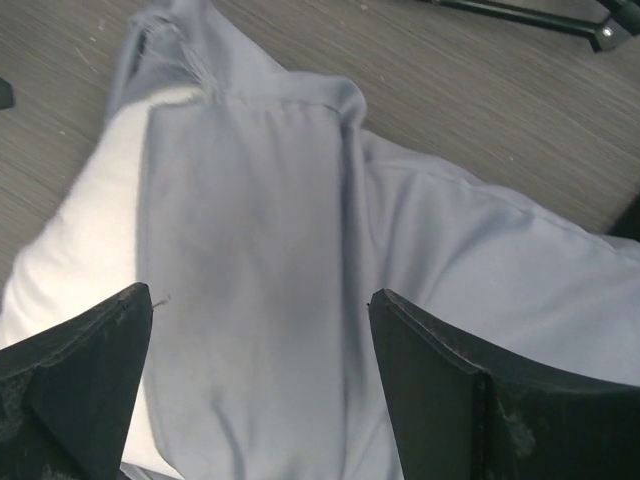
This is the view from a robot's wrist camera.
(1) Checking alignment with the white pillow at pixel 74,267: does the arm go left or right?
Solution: left
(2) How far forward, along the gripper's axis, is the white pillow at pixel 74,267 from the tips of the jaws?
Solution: 71 mm
